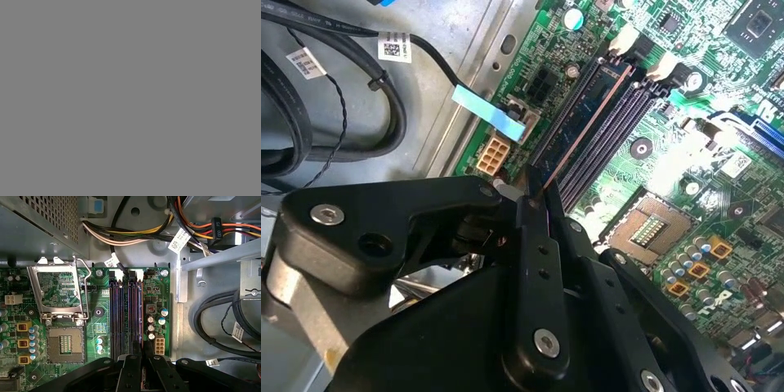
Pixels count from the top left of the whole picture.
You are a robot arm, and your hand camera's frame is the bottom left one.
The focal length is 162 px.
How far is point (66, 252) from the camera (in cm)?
13.6
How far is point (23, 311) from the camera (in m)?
0.178
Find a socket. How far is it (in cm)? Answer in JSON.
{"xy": [65, 343], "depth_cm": 18.2}
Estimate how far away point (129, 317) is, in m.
0.172
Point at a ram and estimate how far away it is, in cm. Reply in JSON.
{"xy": [140, 315], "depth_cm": 16.9}
